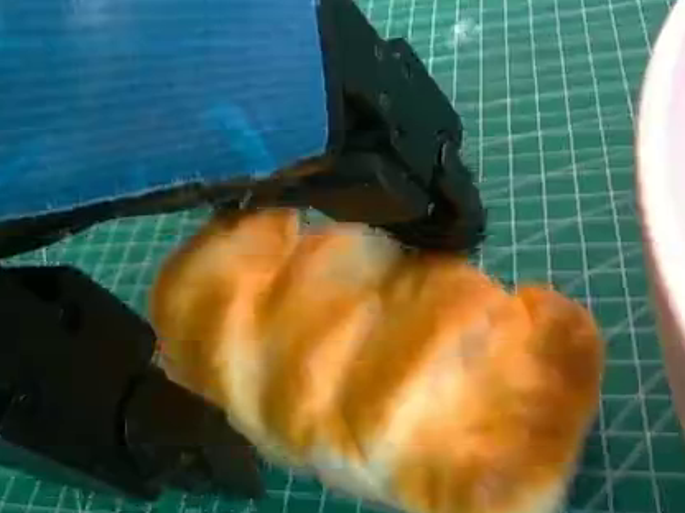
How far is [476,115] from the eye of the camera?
0.236 metres

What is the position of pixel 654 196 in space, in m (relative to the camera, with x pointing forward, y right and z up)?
(0.070, 0.033, 0.006)

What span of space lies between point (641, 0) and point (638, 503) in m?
0.195

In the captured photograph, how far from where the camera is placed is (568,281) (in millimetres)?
184

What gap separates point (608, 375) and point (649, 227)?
107mm

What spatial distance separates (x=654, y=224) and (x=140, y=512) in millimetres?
150

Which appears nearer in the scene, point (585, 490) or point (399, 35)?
point (585, 490)

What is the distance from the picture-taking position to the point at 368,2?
30.2 cm

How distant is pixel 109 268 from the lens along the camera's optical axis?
230mm

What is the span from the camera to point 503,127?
0.230 metres

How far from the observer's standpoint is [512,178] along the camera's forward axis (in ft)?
0.701

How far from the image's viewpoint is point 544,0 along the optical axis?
0.271 metres

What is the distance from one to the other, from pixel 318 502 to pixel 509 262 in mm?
88

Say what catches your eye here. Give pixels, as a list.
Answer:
- twisted bread roll (386, 370)

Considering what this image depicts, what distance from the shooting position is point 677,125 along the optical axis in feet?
0.276

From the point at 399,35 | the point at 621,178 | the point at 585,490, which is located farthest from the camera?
the point at 399,35

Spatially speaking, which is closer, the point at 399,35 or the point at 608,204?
the point at 608,204

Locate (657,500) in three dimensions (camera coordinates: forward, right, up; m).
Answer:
(0.143, 0.070, -0.054)
